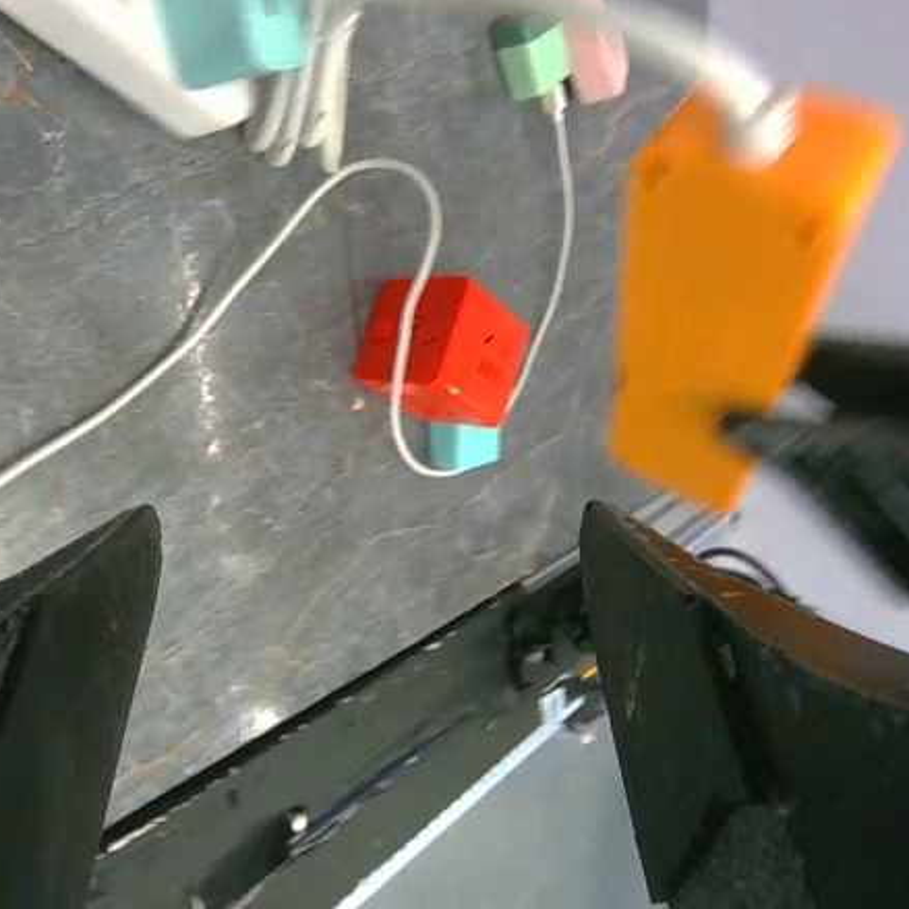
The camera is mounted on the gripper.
**With two side-by-side cameras at this spot, which would have the smaller pixel offset between views: the teal plug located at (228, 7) or the orange block located at (734, 251)?**
the teal plug

**To bring the orange block located at (734, 251) into the middle of the view after focusing on the teal plug, should I tell the operator to pan right or left?**
right

**Pushing the orange block located at (734, 251) in a straight line until it touches the red cube socket: which way does the orange block located at (734, 251) travel in the camera's view, left or right?**
left

**If a torch held at the camera lights two identical objects, which ends up lit more strongly, the red cube socket or the orange block located at (734, 251)?**
the orange block

**Sweeping upward from the bottom border of the picture, would the teal plug be reached before the red cube socket?**
no

**Sliding the camera sideways to get the teal plug out of the shot quickest, which way should it move, left or right?**
right

